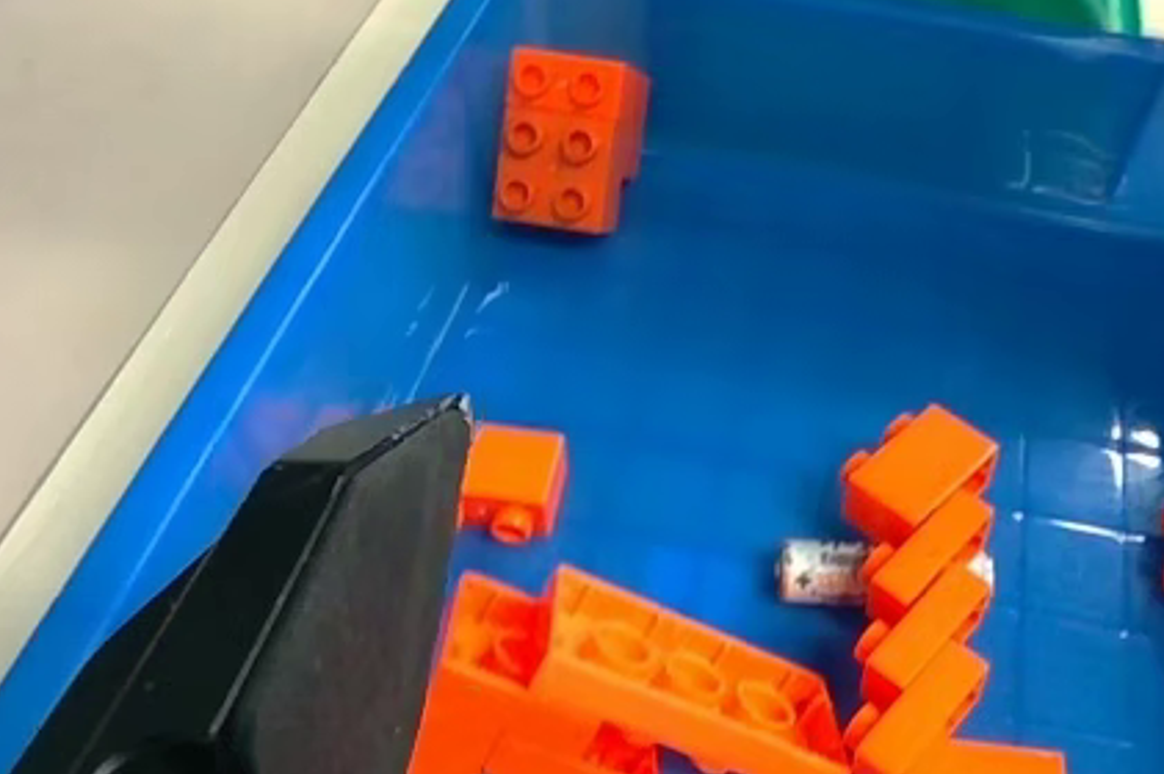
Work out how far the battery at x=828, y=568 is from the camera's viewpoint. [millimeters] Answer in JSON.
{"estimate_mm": 227}
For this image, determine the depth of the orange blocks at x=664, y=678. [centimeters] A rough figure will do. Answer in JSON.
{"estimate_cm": 19}
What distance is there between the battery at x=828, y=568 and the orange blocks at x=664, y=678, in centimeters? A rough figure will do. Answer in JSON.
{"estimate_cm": 5}
